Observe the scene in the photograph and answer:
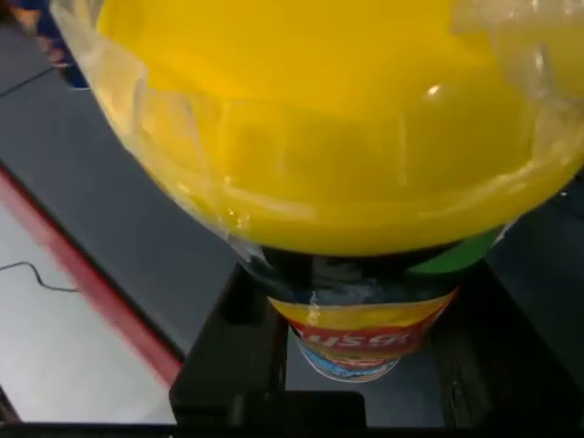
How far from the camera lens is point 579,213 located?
30.9 centimetres

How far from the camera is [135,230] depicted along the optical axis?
1.179 feet

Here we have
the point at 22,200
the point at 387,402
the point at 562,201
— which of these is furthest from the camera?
the point at 22,200

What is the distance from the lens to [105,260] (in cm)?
34.3

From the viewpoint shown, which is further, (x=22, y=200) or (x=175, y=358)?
(x=22, y=200)

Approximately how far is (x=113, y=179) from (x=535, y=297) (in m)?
0.387

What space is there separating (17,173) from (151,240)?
194mm

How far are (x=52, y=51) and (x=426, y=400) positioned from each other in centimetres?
51.4

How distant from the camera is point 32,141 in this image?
46.2 centimetres

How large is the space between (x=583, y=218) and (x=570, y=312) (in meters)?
0.089

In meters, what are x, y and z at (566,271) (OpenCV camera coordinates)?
(0.207, 0.040, 0.286)

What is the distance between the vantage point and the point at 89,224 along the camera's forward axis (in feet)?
1.218

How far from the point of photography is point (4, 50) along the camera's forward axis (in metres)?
0.607

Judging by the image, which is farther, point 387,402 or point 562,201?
point 562,201

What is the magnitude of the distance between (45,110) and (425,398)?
0.515 m

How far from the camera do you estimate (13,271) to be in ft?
4.719

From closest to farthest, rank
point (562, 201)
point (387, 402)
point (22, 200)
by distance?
1. point (387, 402)
2. point (562, 201)
3. point (22, 200)

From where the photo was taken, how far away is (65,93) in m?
0.515

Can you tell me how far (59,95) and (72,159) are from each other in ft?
0.440

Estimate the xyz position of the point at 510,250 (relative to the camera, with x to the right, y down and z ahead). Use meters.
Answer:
(0.172, 0.024, 0.302)

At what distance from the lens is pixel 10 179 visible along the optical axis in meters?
0.429

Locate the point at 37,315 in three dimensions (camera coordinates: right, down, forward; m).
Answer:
(-0.805, 0.307, 1.320)
